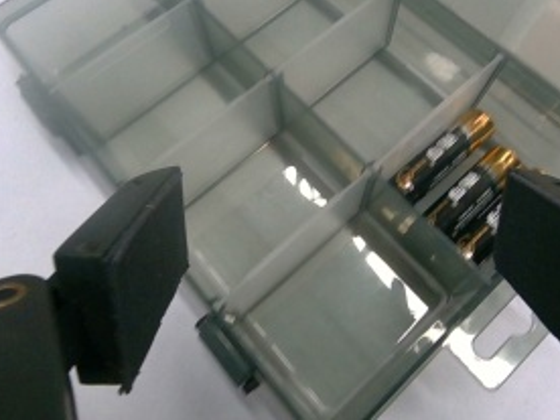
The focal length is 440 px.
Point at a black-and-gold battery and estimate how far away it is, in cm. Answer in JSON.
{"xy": [469, 197], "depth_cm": 16.0}
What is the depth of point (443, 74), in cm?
19.7
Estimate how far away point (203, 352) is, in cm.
16.1
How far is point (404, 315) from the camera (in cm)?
16.2
